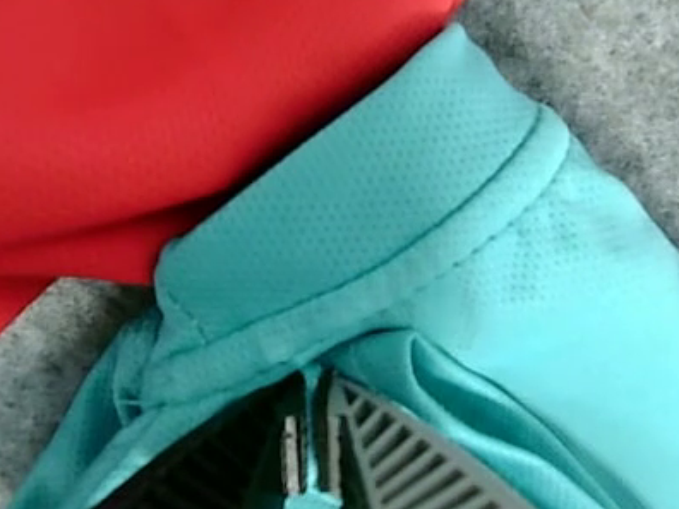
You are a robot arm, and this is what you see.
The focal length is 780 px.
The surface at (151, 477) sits 9.5 cm from the camera.
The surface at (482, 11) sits 13.2 cm from the camera.
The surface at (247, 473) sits 10.1 cm from the camera.
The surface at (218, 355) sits 11.4 cm from the camera.
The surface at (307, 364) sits 12.2 cm from the camera.
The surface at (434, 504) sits 9.2 cm from the camera.
